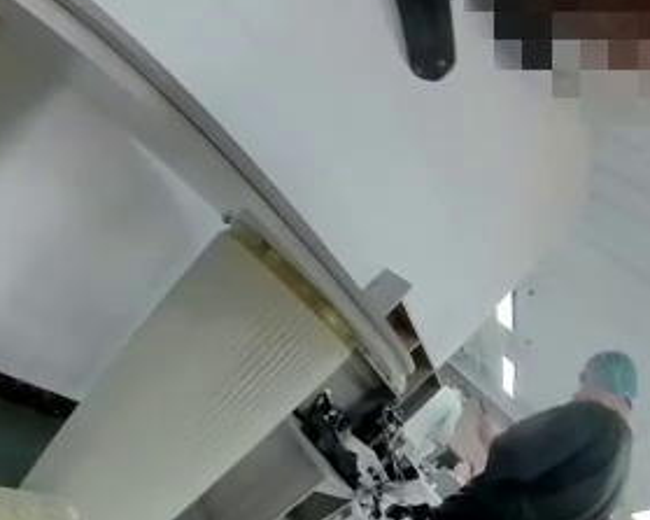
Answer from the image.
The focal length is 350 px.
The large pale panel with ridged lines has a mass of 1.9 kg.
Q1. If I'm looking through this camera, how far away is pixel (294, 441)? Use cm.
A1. About 100.5 centimetres.

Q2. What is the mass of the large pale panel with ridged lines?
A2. 1.9 kg

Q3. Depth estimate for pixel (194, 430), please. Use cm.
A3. About 43.0 centimetres.

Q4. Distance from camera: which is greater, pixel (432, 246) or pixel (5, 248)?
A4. Pixel (432, 246).

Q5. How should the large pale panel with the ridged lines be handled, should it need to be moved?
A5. Slowly, with firm support

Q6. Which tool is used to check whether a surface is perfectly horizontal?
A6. A spirit level

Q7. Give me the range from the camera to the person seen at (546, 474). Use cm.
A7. About 81.1 centimetres.

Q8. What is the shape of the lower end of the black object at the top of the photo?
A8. Rounded

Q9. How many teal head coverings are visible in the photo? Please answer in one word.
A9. One

